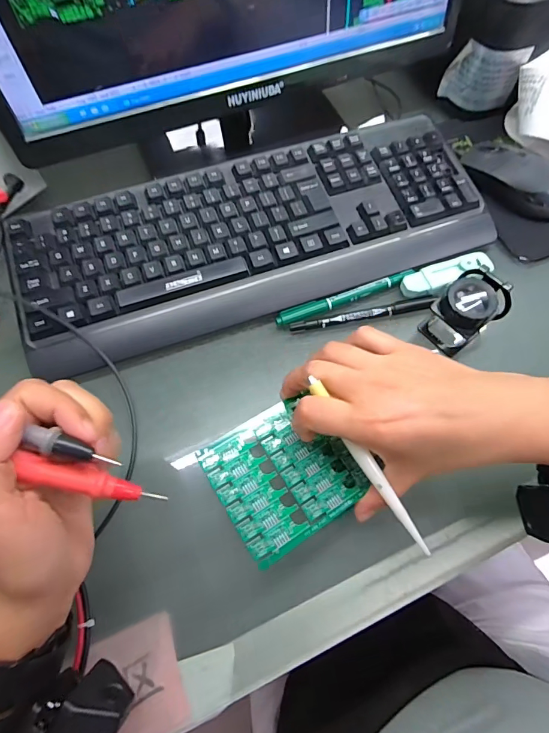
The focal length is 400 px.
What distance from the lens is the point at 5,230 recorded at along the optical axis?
1.166ft

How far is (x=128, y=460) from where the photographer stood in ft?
1.00

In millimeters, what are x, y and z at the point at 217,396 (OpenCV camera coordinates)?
(-48, 25, 333)

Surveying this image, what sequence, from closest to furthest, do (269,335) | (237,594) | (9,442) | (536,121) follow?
1. (9,442)
2. (237,594)
3. (269,335)
4. (536,121)

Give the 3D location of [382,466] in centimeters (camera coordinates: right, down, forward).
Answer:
(7.1, 6.6, 26.4)

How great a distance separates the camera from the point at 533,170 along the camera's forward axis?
40.3 cm

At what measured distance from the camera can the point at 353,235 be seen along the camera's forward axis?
1.207 ft

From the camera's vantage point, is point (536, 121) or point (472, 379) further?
point (536, 121)

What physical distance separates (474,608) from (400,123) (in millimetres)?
531

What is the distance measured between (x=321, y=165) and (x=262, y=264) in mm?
124

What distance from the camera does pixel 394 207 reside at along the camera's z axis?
37.8 cm

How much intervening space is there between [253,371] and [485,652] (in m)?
0.34

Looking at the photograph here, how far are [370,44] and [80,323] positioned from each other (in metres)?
0.38

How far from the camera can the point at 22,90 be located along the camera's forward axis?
31.8 cm

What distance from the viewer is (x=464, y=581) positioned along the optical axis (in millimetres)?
458

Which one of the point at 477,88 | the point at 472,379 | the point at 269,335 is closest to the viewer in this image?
the point at 472,379

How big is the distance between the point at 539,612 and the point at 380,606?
27.9 centimetres

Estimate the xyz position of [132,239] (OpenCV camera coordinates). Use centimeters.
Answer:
(-12.6, -11.2, 35.4)

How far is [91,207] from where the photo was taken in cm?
36.2

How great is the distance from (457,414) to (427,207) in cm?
23.7

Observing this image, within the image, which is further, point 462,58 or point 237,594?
point 462,58

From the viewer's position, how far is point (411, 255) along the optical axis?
1.239 feet

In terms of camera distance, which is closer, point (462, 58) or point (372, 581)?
point (372, 581)
